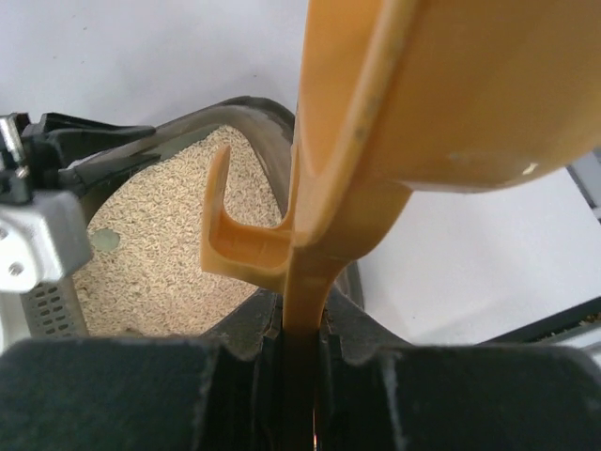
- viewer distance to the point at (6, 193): 16.7 centimetres
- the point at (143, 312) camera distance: 41.1 centimetres
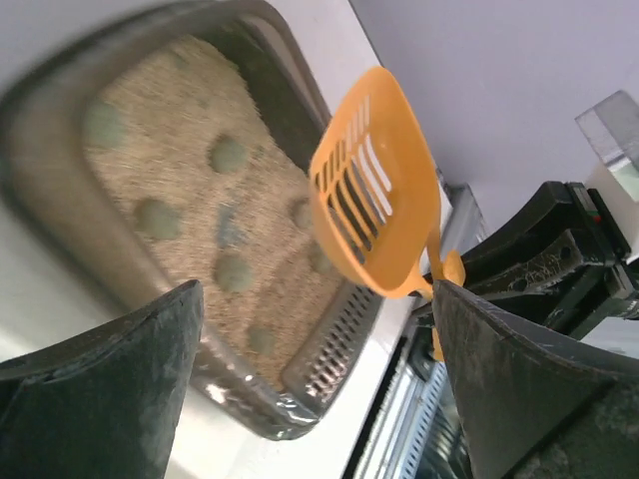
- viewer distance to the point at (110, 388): 8.4 centimetres
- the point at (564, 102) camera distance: 61.6 centimetres
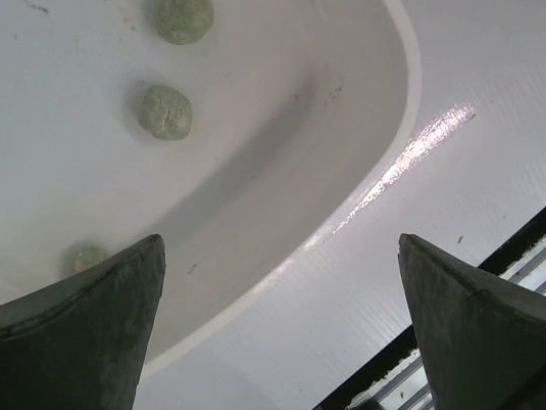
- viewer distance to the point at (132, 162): 25.3 centimetres
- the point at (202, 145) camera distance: 25.9 centimetres
